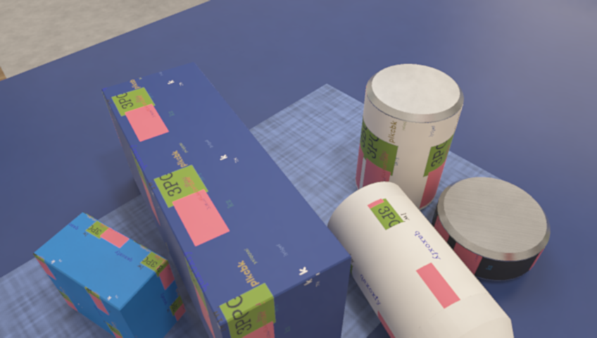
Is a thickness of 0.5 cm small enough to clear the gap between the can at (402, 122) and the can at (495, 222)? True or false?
true

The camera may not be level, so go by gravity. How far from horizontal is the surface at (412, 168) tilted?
around 90°

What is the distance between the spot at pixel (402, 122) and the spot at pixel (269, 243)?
around 13.8 cm

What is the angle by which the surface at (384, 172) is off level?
around 90°

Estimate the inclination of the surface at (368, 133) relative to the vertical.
around 0°

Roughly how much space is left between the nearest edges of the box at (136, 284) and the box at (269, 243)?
around 0.7 cm

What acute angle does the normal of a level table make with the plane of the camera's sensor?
around 45°

